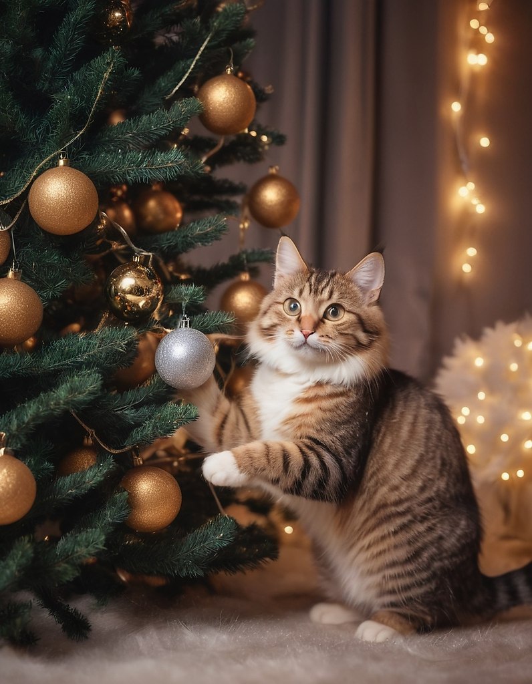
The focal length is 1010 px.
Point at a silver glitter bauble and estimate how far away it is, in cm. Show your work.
Location: (185, 359)
Opposite edges: (184, 328), (186, 389)
Span in pixels = sqrt((186 - 184)^2 + (389 - 328)^2) = 61 px
Real span ≈ 5.6 cm
Distance = focal length * real span / span in pixels = 1010 * 5.6 / 61 = 92.7 cm
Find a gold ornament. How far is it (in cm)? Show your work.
Location: (63, 200)
Opposite edges: (59, 160), (67, 234)
Span in pixels = sqrt((67 - 59)^2 + (234 - 160)^2) = 74 px
Real span ≈ 6.5 cm
Distance = focal length * real span / span in pixels = 1010 * 6.5 / 74 = 88.7 cm
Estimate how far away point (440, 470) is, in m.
1.059
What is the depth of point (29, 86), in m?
0.931
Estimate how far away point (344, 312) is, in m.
1.057
